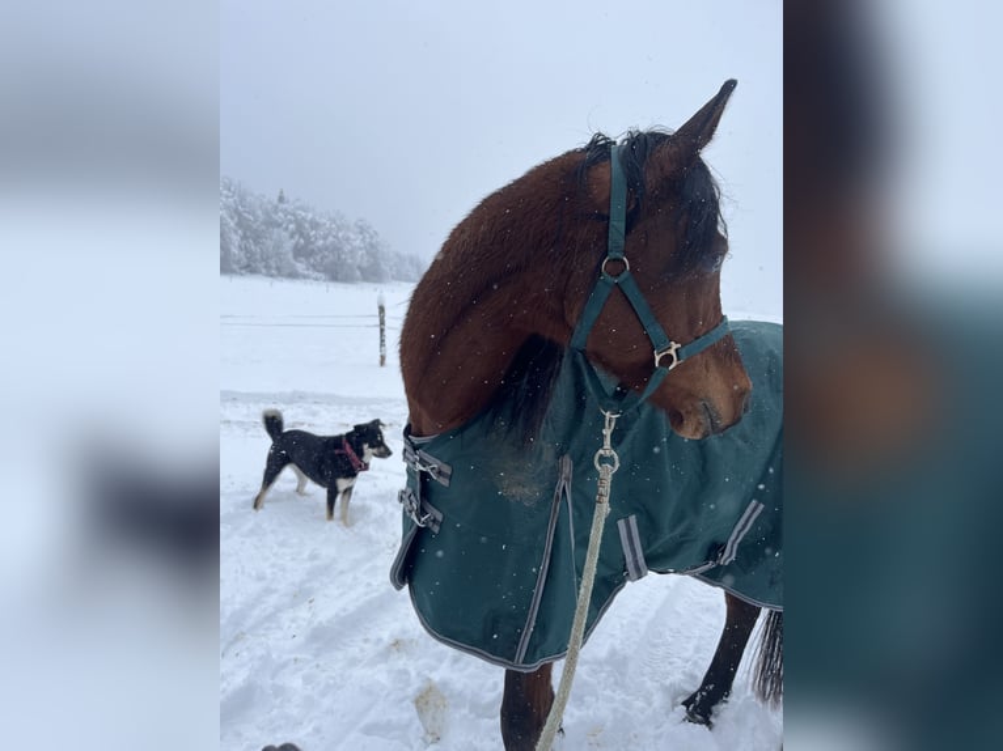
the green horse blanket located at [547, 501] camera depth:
1393 mm
